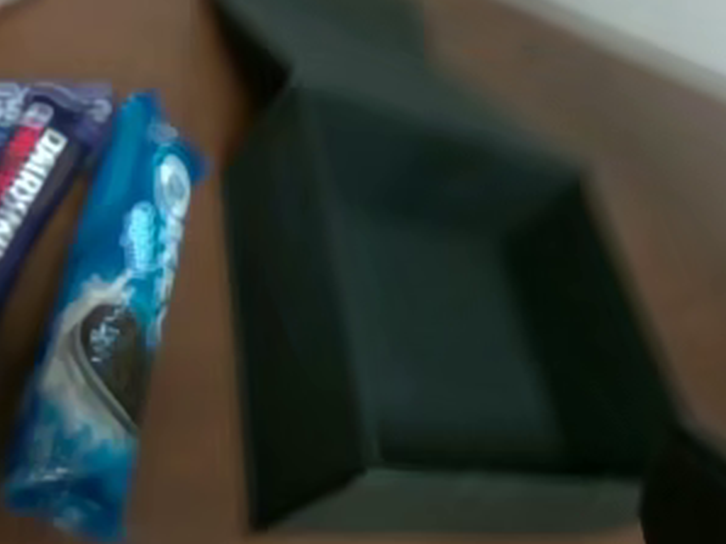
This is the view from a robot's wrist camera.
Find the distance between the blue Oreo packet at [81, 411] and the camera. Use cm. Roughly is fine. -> It's roughly 26 cm from the lens.
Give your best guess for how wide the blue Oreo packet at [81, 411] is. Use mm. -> 39 mm or so.
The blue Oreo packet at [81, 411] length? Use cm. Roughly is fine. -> I make the blue Oreo packet at [81, 411] about 18 cm.
